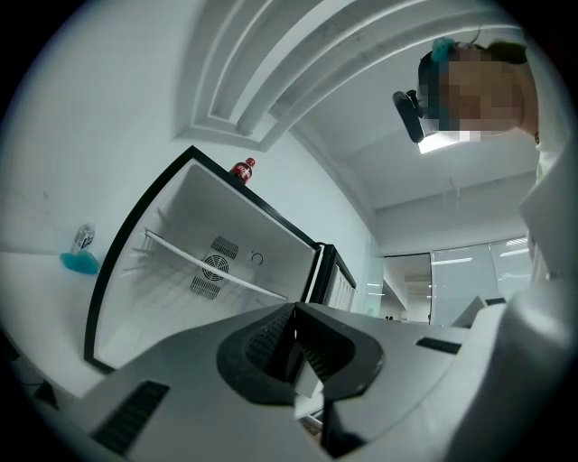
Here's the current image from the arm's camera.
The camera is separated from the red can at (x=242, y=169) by 0.35m.
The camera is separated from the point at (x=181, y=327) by 0.28m.
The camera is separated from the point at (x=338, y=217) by 1.52m.
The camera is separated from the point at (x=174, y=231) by 0.32m.
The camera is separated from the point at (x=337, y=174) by 2.02m.
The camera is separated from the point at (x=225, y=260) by 0.40m.
